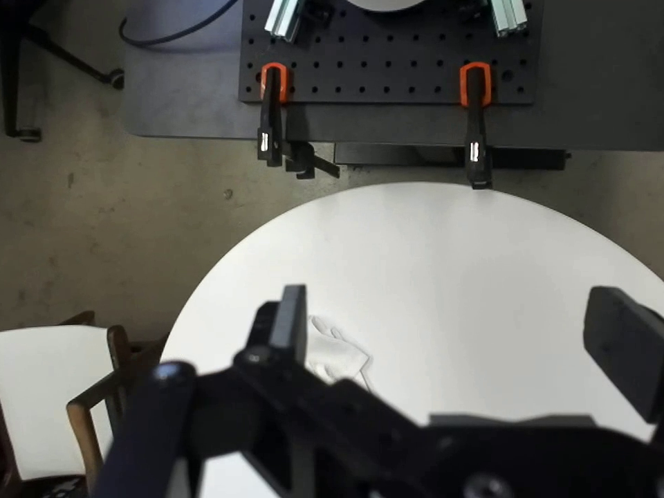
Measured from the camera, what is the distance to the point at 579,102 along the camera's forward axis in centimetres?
45.7

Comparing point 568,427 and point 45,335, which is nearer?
point 568,427

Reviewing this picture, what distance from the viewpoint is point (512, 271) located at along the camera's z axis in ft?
2.102

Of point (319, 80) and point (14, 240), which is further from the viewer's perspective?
point (14, 240)

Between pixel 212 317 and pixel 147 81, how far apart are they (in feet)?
1.139

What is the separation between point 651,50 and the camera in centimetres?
43.7

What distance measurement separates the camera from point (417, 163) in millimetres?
1427

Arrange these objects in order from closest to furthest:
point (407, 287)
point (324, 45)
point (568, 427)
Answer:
point (568, 427) → point (324, 45) → point (407, 287)

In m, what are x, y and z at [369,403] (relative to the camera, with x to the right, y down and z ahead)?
(0.007, 0.028, 0.092)

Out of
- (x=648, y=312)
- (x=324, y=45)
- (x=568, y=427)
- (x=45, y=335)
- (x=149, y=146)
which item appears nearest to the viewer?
(x=568, y=427)

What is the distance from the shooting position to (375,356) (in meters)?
0.696

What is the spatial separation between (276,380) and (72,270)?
6.797 ft

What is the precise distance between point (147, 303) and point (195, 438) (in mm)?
1863

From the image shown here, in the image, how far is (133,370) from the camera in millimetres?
1308

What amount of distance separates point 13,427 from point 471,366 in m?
1.398

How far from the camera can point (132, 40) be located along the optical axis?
609mm

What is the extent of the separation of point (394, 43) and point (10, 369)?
1.458 meters

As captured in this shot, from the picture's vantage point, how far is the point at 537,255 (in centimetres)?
63.3

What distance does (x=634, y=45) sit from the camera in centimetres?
44.1

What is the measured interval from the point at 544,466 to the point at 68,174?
2121 mm

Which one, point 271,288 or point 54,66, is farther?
point 54,66

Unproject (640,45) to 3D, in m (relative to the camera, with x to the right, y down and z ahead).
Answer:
(0.271, -0.179, 0.439)

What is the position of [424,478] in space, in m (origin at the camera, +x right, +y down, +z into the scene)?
(0.013, 0.033, 0.072)
